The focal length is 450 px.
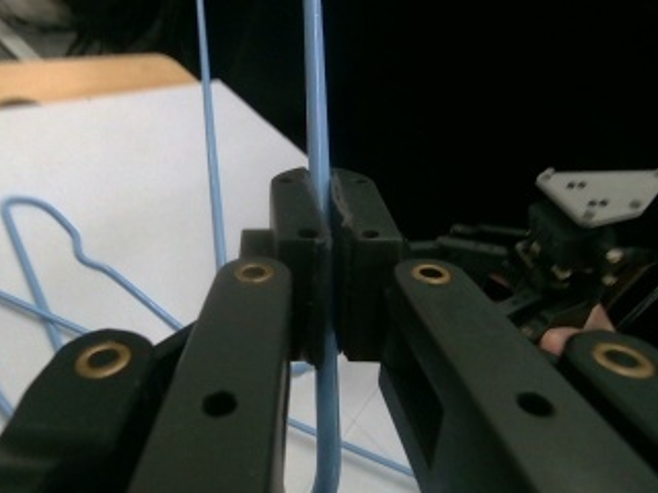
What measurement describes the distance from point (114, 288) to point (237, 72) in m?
1.229

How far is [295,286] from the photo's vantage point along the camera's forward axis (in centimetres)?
8.9

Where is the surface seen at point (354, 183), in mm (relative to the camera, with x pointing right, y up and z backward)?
(6, 16, -114)

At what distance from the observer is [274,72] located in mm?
1298

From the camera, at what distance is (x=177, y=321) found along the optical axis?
1.013 ft

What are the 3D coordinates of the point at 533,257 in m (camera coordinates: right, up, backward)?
(0.139, -0.008, -0.318)

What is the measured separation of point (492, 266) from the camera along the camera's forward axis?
1.091ft

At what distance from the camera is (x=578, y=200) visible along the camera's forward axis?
290 millimetres

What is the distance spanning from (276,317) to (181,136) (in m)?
0.439

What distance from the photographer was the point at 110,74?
512mm

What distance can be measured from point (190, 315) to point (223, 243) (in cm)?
8.2

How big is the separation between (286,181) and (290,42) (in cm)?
127.2

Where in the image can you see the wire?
(317, 124)

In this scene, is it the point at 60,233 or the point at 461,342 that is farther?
the point at 60,233

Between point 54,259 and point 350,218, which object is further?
point 54,259

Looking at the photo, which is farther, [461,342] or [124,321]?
[124,321]

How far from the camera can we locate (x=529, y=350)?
0.208 ft

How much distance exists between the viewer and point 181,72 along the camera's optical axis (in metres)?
0.604
